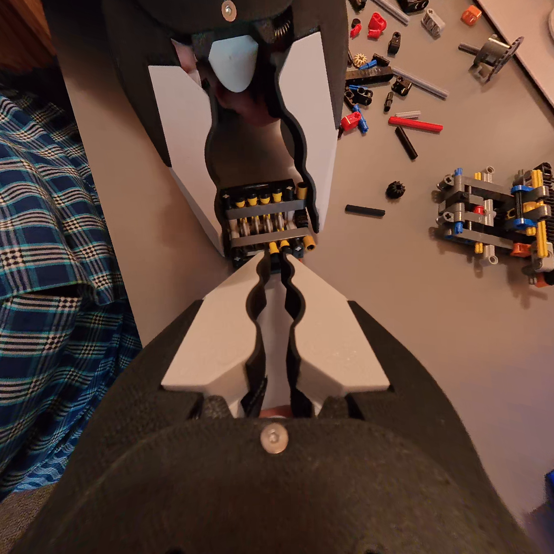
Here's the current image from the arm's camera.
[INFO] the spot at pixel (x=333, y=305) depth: 0.09 m
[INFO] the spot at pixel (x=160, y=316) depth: 0.16 m
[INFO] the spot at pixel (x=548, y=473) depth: 0.16 m
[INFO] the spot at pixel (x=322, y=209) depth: 0.16 m
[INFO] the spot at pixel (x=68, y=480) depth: 0.05 m
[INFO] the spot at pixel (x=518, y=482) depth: 0.16 m
